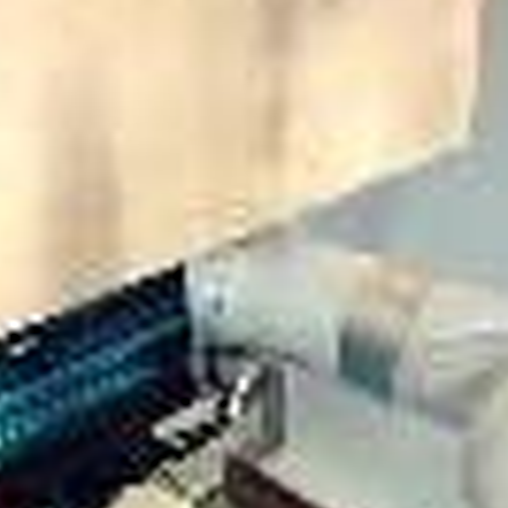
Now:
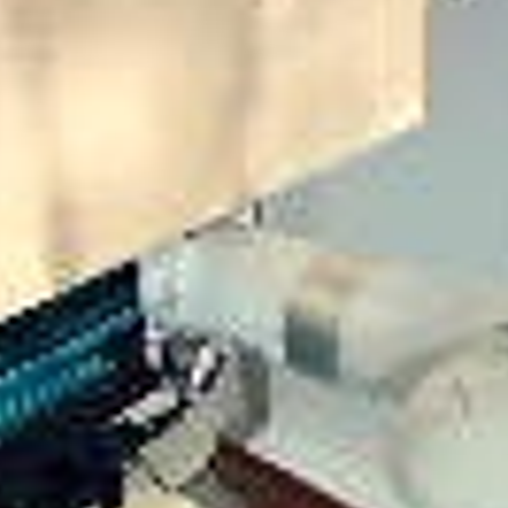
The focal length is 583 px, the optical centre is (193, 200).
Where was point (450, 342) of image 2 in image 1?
[505, 362]
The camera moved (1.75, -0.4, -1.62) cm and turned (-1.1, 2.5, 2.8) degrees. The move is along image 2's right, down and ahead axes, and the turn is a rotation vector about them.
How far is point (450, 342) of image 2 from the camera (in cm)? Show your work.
In image 1: (505, 362)
Lens distortion: too large to triangulate
Depth ~ 30.6 cm
